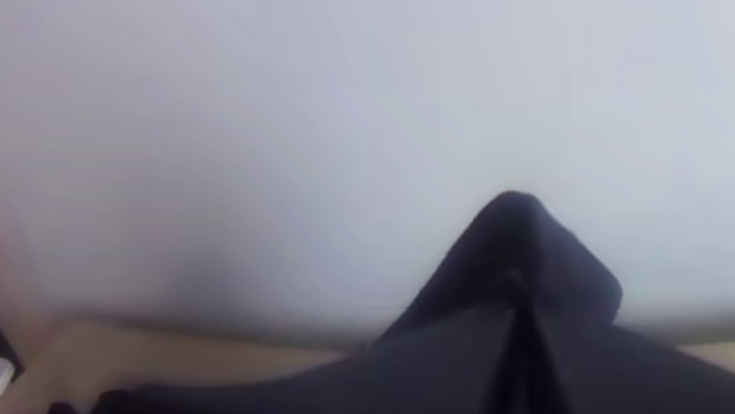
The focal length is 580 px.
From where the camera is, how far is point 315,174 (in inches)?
27.47

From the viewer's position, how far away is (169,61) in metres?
0.713

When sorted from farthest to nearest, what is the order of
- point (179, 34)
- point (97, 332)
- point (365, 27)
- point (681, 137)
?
point (97, 332) → point (179, 34) → point (365, 27) → point (681, 137)

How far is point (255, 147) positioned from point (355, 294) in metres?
0.228

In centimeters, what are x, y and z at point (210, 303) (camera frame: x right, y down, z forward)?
(-25.8, 15.4, 90.6)

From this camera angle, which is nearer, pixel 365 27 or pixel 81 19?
pixel 365 27

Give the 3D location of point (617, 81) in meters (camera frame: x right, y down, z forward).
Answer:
(0.234, -0.119, 0.504)

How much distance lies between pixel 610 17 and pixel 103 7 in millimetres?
659

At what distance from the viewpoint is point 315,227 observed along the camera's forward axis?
73.6 centimetres

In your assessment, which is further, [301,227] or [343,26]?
[301,227]

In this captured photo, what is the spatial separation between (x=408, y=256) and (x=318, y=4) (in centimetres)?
31.0

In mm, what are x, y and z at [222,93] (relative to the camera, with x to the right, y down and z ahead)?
(-185, -134, 698)

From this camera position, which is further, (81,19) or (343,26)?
(81,19)

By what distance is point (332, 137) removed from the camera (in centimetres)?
66.2

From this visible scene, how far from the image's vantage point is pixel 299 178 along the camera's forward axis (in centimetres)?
70.9

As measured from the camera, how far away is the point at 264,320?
0.868 meters

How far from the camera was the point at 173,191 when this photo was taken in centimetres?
82.0

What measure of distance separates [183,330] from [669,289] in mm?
785

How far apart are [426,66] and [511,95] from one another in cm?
9.1

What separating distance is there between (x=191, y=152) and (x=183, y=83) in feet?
0.315

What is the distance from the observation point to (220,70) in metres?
0.685

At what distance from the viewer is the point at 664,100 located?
1.617 feet

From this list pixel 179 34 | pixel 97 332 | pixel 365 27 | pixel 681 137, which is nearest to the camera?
pixel 681 137
